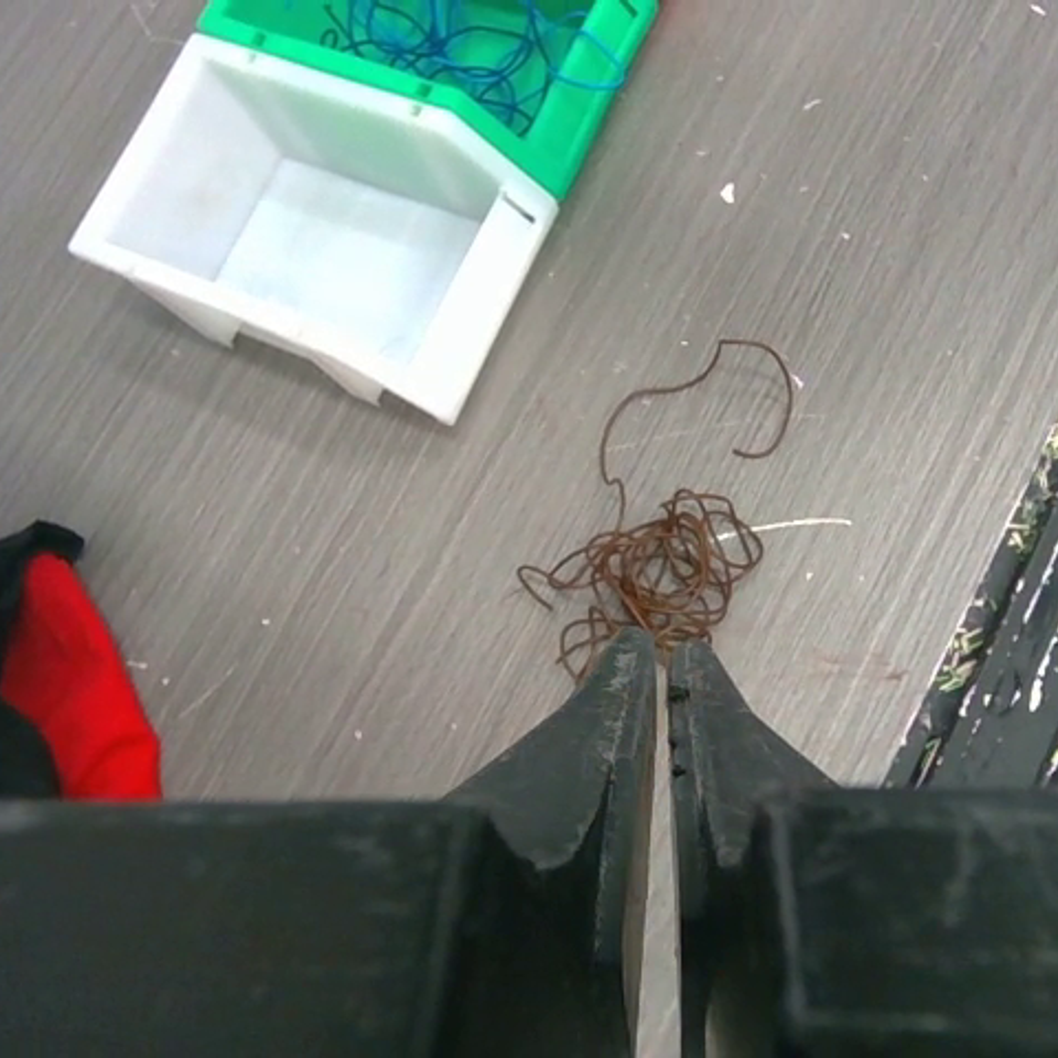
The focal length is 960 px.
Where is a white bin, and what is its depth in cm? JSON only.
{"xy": [318, 219], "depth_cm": 50.0}
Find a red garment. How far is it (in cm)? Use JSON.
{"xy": [65, 684], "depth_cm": 44.5}
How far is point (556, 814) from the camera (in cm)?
7.7
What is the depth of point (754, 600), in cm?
43.0
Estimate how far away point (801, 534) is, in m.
0.434
